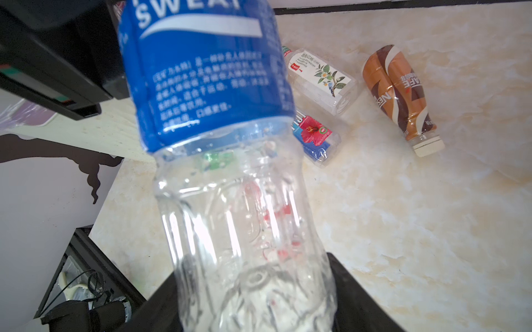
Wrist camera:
**Question:** Coming at the Pocari Sweat bottle at (206, 68) from the side opposite the white cap at (431, 145): is that the left or right in the camera image?
[A] right
[B] left
**Answer:** B

**Question:** If a gripper meant to grasp the rightmost of the Pocari Sweat bottle at (206, 68) or the white cap at (431, 145) in the image slipped onto the other one, which did it end up grasping?
[A] the white cap
[B] the Pocari Sweat bottle
**Answer:** B

